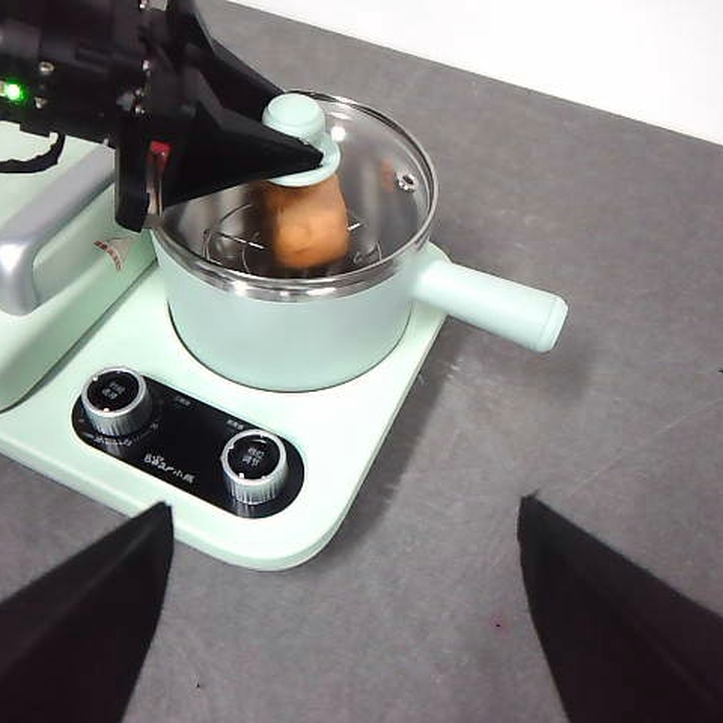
### jaws left of the pot at (277, 330)? (yes/no)
No

### Along the gripper's pointing axis, does a displacement of 45 cm leave the fingertips short of the plane level with the pot at (277, 330)? (yes/no)
No

### left or right: which way should the lid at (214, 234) move to be centred horizontally in the shot?
Right

